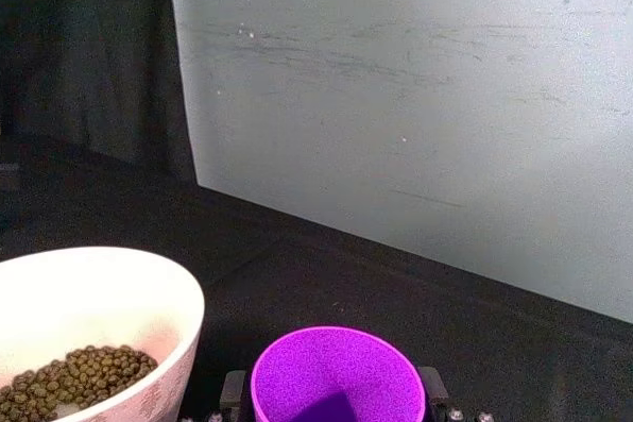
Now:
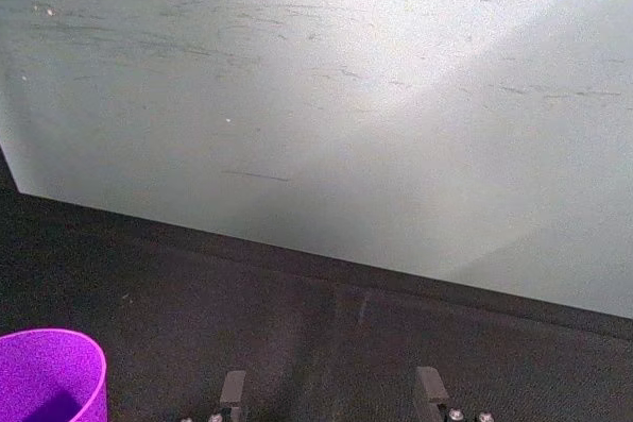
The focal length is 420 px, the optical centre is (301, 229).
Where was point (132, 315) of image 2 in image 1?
[343, 320]
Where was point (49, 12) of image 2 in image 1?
[251, 35]
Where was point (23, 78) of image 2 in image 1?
[218, 92]
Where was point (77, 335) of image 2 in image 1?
[371, 339]
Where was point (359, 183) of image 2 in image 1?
[543, 216]
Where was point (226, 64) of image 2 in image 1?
[412, 84]
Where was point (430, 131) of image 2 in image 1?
out of view
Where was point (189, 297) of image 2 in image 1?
[396, 312]
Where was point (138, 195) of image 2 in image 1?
[301, 204]
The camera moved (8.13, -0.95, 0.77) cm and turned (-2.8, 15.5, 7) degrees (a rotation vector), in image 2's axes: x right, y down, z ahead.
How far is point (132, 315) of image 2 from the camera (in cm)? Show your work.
Same point in image 1: (343, 320)
Lens distortion: small
Corrected for the turn = (343, 320) rotated by (2.8, -15.5, -7) degrees = (239, 300)
Disparity in x = 239 - 132 = 107 px
Pixels from centre = 239 - 301 = -62 px
Depth = (focal length * move right - pixels from centre * move ahead) / disparity = (420 * 8.13 - (-62) * 0.77) / 107 = (3414.6 - (-47.74)) / 107 = 3462.34 / 107 = 32.4 cm
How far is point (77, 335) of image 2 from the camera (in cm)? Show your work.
Same point in image 1: (371, 339)
Lens distortion: small
Corrected for the turn = (371, 339) rotated by (2.8, -15.5, -7) degrees = (268, 314)
Disparity in x = 268 - 77 = 191 px
Pixels from centre = 268 - 301 = -33 px
Depth = (focal length * move right - pixels from centre * move ahead) / disparity = (420 * 8.13 - (-33) * 0.77) / 191 = (3414.6 - (-25.41)) / 191 = 3440.01 / 191 = 18.0 cm
